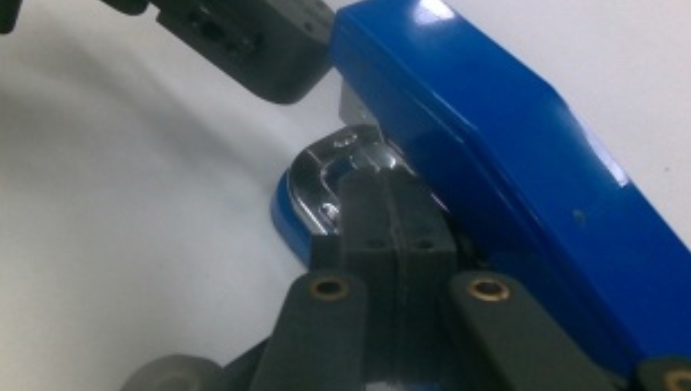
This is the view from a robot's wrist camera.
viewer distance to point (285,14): 0.107 m
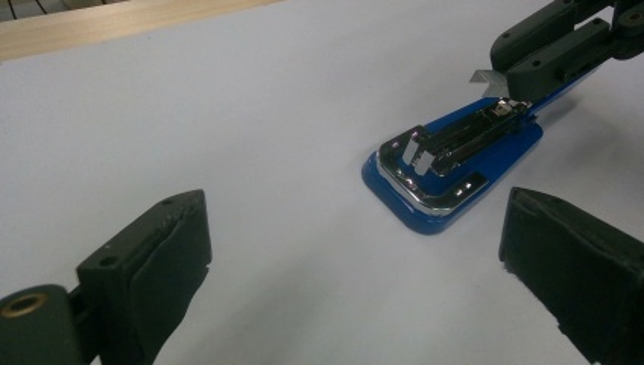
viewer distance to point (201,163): 0.186 m
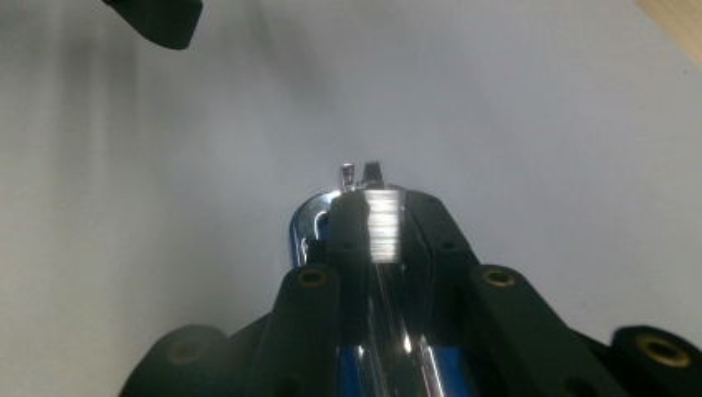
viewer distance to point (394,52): 0.216 m
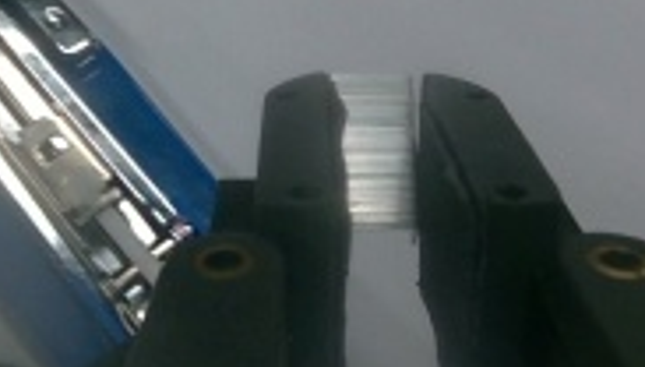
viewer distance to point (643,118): 0.196 m
